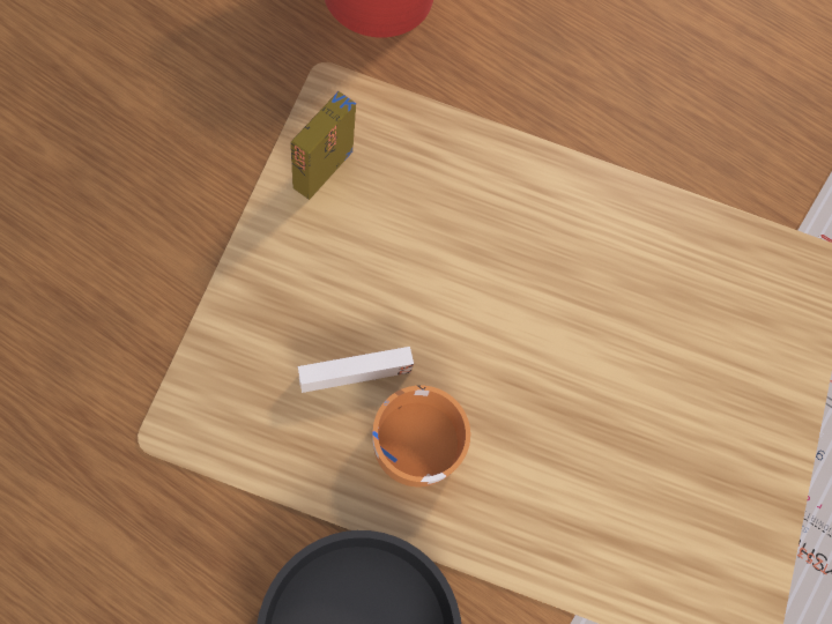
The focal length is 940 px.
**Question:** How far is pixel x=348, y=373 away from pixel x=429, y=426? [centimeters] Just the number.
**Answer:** 5.8

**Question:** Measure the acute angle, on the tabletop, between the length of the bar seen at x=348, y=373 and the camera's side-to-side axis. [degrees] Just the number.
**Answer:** 12

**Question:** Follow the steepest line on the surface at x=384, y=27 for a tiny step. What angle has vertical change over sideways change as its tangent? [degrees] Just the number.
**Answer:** 85

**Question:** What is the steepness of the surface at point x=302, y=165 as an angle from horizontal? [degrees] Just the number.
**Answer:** 90

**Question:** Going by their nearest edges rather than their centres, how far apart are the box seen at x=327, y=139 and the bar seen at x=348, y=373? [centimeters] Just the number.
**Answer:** 11.3

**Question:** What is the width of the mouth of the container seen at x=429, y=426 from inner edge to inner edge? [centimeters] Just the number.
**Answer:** 5.0

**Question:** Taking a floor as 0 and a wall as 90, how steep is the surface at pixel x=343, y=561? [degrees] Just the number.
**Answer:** 0

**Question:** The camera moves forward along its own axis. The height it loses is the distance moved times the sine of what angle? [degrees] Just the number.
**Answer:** 69

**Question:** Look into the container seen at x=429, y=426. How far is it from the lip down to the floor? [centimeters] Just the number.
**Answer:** 2.3

